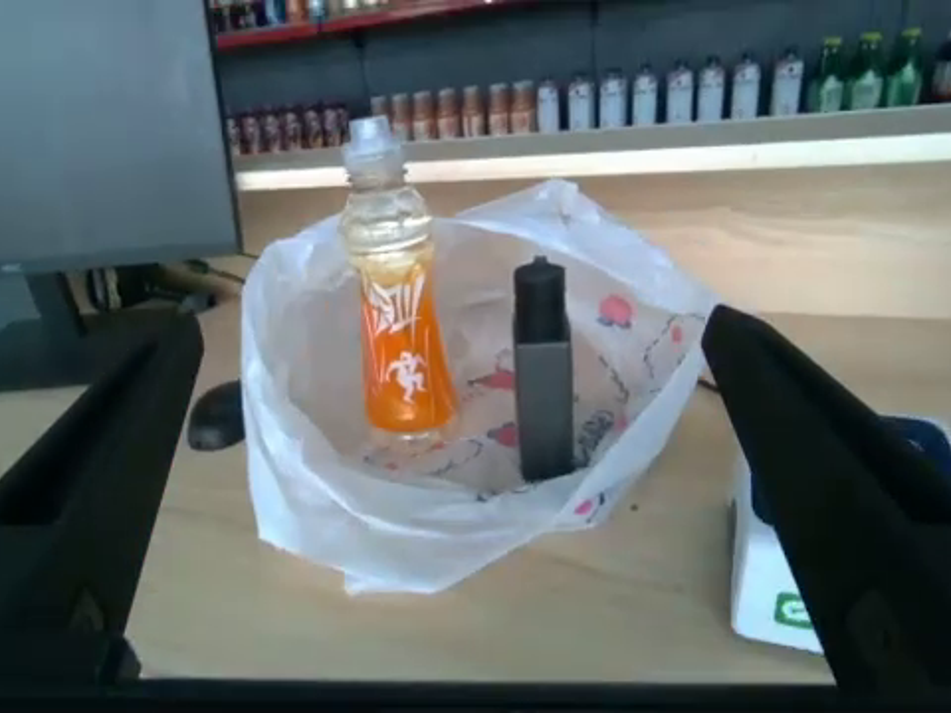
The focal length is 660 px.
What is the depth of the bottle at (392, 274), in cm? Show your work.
Actual size ≈ 23.4 cm
Endpoints: (370, 117), (416, 443)
Size in pixels = √((416 - 370)² + (443 - 117)²) = 329 px
Distance from the camera = focal length × actual size / size in pixels = 660 × 23.4 / 329 = 46.9 cm
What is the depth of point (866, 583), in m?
0.08
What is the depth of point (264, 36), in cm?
212.0
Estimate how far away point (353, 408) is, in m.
0.52
